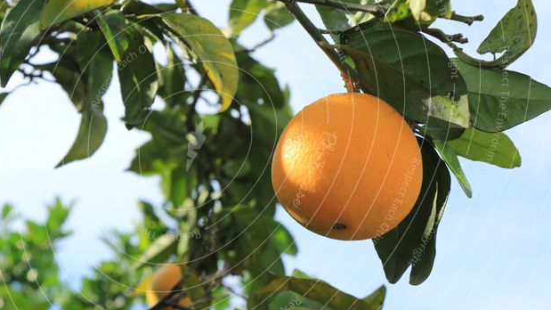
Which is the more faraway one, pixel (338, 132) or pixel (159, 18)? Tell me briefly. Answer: The more distant is pixel (159, 18).
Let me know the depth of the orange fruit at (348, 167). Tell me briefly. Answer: About 22.1 inches from the camera.
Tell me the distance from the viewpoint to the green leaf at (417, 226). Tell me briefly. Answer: 24.4 inches or so.
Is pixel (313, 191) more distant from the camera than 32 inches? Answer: No.
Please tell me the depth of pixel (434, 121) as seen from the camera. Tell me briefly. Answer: About 22.7 inches.
